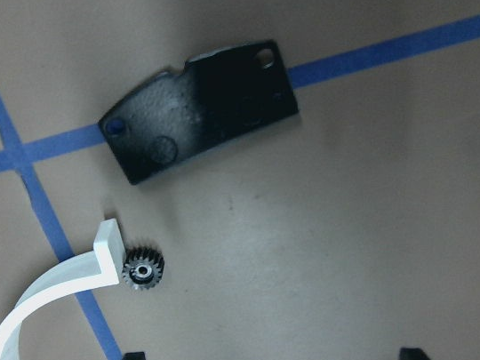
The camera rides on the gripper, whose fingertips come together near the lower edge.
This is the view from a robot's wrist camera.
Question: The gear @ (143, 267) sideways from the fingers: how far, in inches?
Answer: 2.5 in to the left

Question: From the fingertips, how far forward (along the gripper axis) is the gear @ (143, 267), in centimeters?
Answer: 6.7 cm

